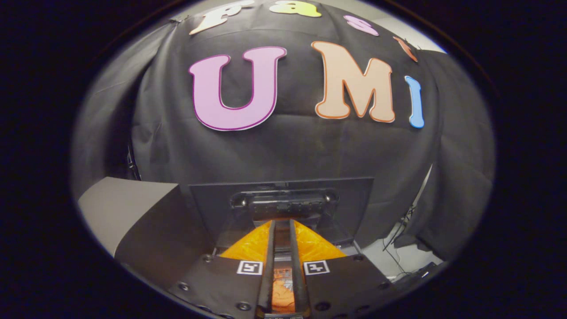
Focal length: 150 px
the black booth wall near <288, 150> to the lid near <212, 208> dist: 269 mm
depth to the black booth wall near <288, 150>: 415 mm
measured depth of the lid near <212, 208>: 241 mm
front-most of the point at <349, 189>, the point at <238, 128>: the point at <349, 189>
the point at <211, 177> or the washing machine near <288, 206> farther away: the point at <211, 177>
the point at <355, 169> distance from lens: 460 mm
